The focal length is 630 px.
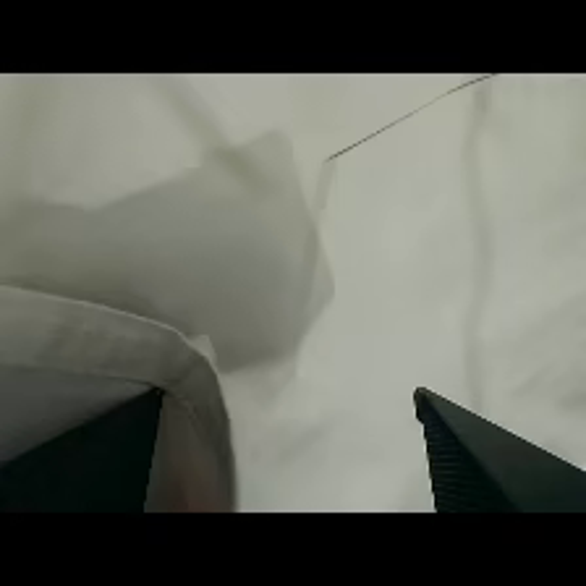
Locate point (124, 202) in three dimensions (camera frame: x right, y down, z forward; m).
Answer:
(-0.036, -0.024, 0.153)

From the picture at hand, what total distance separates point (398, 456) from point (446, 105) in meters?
0.12

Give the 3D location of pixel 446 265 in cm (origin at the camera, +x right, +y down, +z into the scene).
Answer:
(6.2, -1.4, 22.6)

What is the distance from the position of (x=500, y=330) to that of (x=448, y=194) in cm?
6.2

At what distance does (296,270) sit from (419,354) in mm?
69

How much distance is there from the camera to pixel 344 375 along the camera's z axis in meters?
0.21

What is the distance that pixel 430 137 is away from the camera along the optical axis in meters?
0.21

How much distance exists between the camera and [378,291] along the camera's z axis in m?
0.21

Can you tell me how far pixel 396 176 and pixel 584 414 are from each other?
6.07 inches

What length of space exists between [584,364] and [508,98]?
12.3 centimetres

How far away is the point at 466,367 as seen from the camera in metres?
0.24

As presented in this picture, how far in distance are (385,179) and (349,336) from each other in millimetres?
53

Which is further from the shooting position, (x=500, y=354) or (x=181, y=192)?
(x=500, y=354)

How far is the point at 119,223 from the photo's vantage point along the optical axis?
0.15 meters

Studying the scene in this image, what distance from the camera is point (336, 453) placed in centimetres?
21.3

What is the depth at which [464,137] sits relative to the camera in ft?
0.72

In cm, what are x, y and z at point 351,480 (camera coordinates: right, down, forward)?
(2.7, 6.2, 21.8)

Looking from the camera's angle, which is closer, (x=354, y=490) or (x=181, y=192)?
(x=181, y=192)

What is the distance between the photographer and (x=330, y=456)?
211mm

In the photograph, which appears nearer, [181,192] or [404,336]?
[181,192]

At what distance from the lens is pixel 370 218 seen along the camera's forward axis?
8.08 inches
